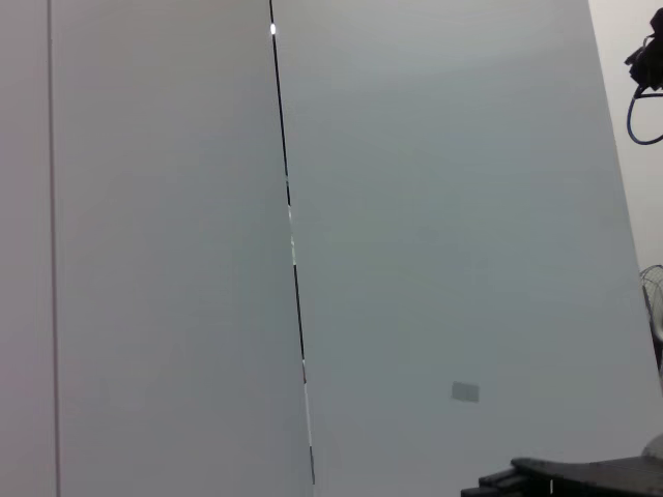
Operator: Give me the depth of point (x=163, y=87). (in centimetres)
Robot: 61.3 centimetres
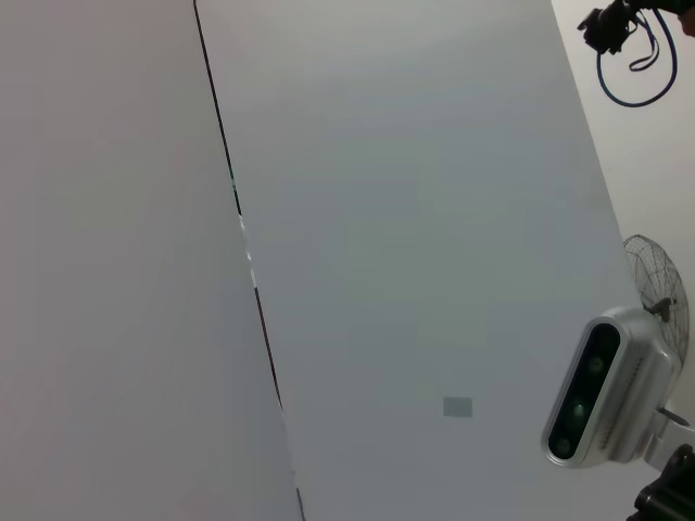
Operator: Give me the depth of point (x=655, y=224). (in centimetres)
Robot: 238.5 centimetres
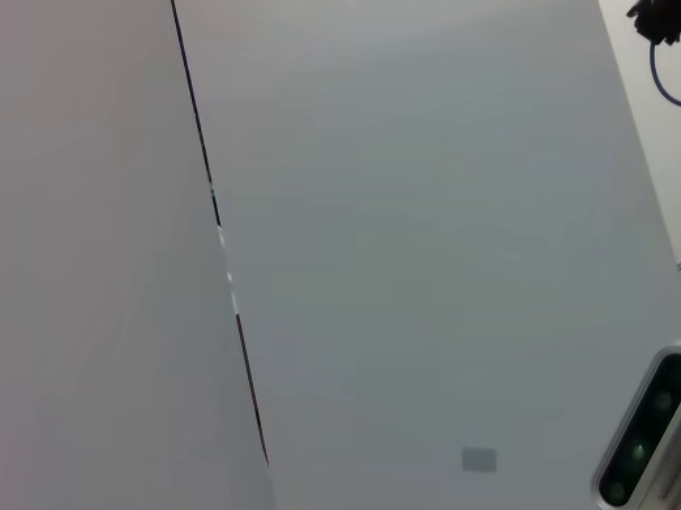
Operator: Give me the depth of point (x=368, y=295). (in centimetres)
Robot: 75.1 centimetres
